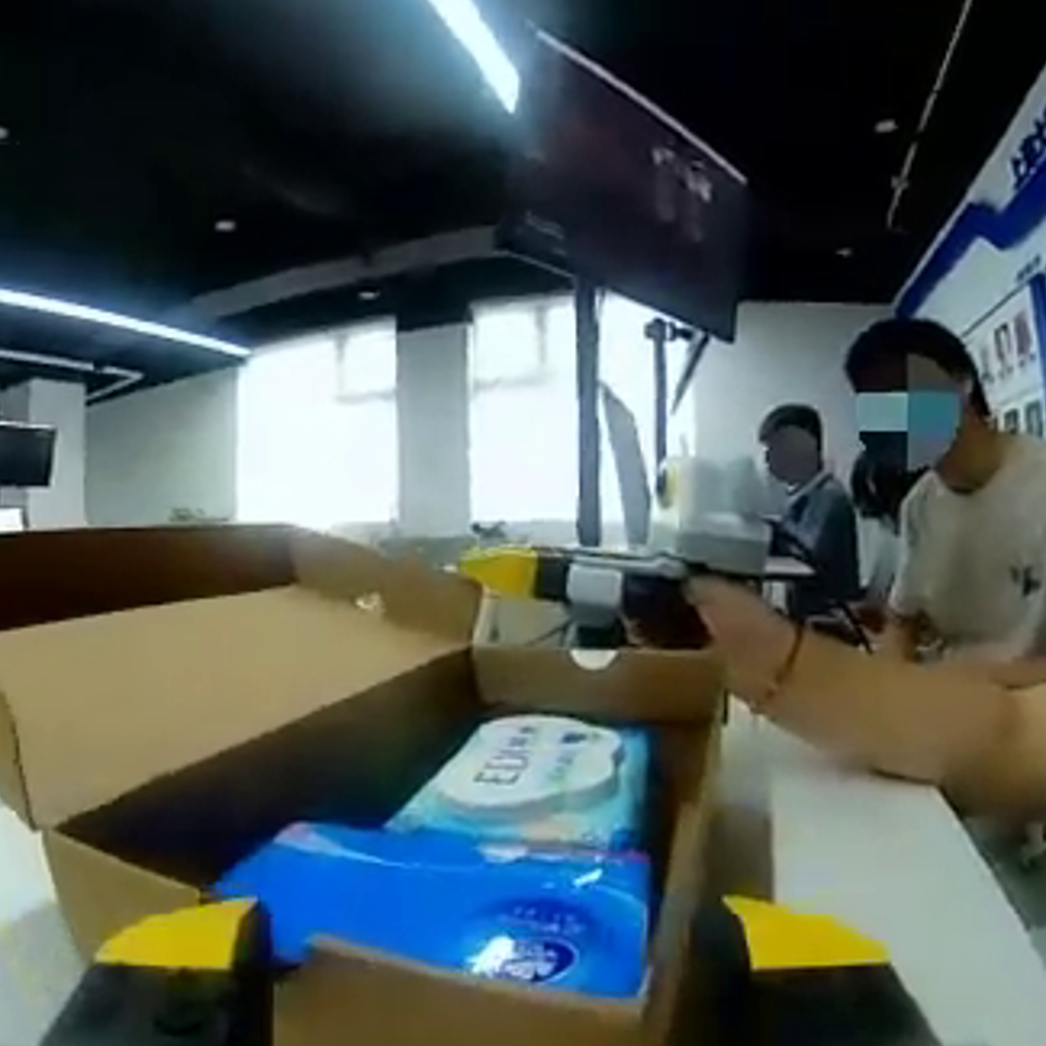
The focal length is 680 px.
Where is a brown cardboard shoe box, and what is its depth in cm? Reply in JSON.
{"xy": [194, 687], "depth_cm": 25.3}
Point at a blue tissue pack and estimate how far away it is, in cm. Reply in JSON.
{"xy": [551, 918], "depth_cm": 16.1}
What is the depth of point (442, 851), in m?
0.201
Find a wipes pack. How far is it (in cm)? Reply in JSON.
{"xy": [539, 780], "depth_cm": 26.2}
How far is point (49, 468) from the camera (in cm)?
312.5
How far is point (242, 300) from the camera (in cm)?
420.5
